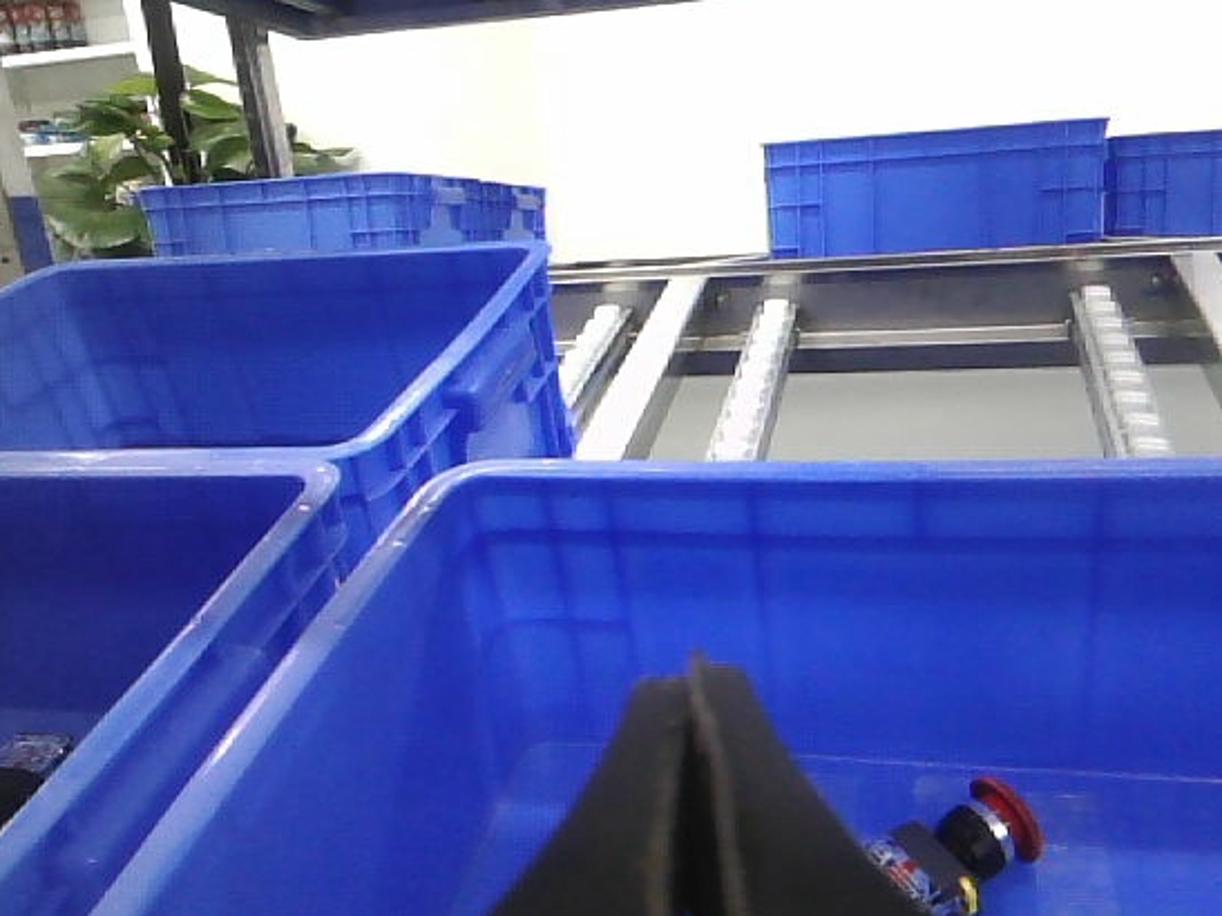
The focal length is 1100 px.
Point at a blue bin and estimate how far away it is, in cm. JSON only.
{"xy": [1149, 642], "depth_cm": 46.4}
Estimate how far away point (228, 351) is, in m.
0.882
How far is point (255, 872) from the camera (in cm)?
34.3
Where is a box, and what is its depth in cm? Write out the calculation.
Location: (979, 188)
Edge pixels: (768, 201), (1102, 179)
Span in pixels = √((1102 − 768)² + (201 − 179)²) = 335 px
Real span ≈ 42.6 cm
Depth = focal length × real span / span in pixels = 1100 × 42.6 / 335 = 139.9 cm
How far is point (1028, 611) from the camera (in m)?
0.467
